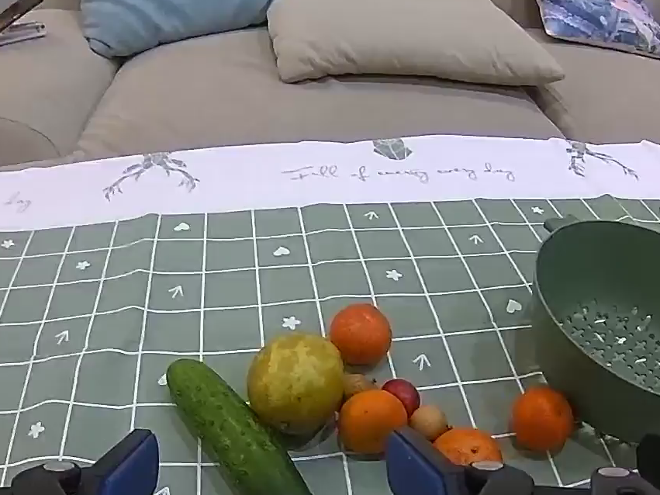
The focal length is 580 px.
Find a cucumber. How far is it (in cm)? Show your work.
Position in the image: (257, 465)
Edges: (218, 462), (265, 427)
Size in pixels = sqrt((265 - 218)^2 + (462 - 427)^2) = 59 px
True size: about 3.7 cm
Distance = focal length * true size / size in pixels = 580 * 3.7 / 59 = 36.4 cm
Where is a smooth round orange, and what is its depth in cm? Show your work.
Position in the image: (361, 332)
Edges: (344, 308), (379, 360)
Size in pixels = sqrt((379 - 344)^2 + (360 - 308)^2) = 63 px
True size: about 4.6 cm
Distance = focal length * true size / size in pixels = 580 * 4.6 / 63 = 42.3 cm
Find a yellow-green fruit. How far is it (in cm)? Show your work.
Position in the image: (296, 371)
Edges: (295, 334), (295, 434)
Size in pixels = 434 - 334 = 100 px
True size: about 6.4 cm
Distance = focal length * true size / size in pixels = 580 * 6.4 / 100 = 37.1 cm
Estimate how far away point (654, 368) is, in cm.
40.7
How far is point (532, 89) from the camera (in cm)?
88.8
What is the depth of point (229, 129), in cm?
74.6
